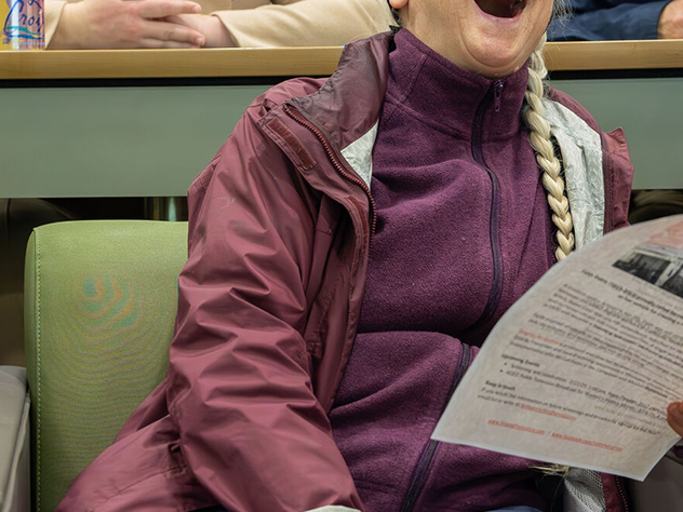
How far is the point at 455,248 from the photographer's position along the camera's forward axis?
4.99ft

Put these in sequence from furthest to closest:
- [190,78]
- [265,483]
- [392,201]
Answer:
[190,78] > [392,201] > [265,483]

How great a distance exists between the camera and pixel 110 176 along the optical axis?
191 cm

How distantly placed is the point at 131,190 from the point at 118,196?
33mm

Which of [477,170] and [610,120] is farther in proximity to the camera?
[610,120]

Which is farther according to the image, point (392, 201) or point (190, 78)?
point (190, 78)

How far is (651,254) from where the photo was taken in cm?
105

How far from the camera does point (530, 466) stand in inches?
58.5

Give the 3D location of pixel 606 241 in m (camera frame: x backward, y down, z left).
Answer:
(-1.03, -0.01, -0.21)

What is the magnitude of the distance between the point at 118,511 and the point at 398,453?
1.00ft

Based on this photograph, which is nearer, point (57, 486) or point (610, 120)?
point (57, 486)

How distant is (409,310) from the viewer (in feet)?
4.93

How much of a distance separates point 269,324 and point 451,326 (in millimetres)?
234

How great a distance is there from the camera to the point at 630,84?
6.40 feet

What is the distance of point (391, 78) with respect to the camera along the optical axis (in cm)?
162

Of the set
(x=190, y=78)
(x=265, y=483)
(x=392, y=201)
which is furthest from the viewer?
(x=190, y=78)

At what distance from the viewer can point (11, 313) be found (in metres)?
2.01

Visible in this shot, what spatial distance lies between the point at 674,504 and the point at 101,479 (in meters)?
0.60

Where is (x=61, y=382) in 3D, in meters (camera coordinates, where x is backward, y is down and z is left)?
(-1.60, 0.15, 0.33)

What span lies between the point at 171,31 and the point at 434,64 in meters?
0.56

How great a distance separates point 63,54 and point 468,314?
737 millimetres

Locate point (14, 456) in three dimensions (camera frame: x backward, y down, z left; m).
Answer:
(-1.30, 0.19, 0.32)

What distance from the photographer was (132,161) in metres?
1.91
